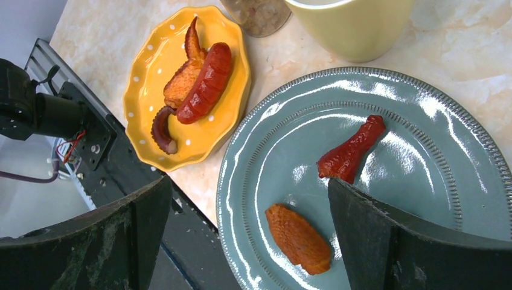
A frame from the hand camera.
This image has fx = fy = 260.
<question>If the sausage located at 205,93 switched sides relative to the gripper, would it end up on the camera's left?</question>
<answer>no</answer>
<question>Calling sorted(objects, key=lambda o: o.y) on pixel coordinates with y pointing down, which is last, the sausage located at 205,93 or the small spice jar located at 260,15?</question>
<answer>the sausage</answer>
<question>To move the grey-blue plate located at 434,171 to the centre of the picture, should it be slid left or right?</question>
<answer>left</answer>
